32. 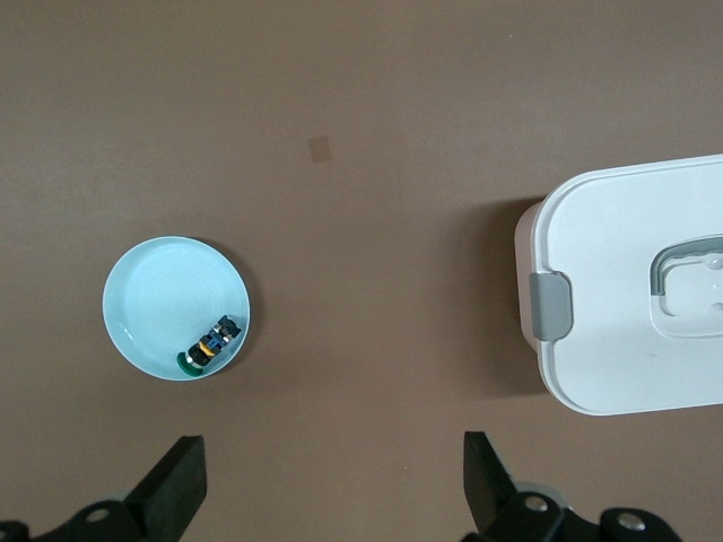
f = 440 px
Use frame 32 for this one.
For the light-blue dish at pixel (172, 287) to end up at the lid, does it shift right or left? right
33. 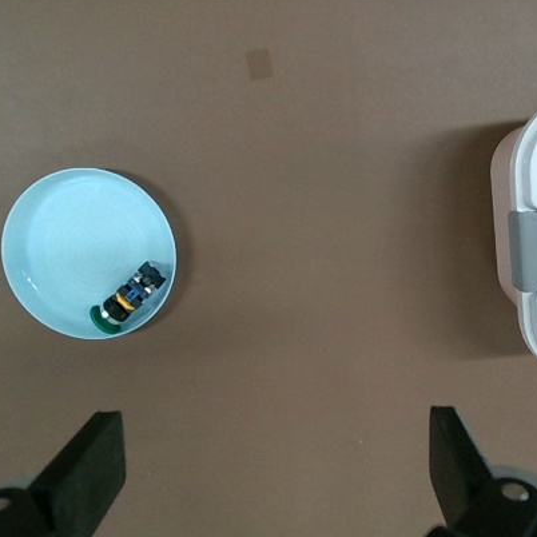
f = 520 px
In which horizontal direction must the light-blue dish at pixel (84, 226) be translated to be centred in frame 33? right
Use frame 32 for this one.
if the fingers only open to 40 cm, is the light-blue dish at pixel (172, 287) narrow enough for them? Yes.
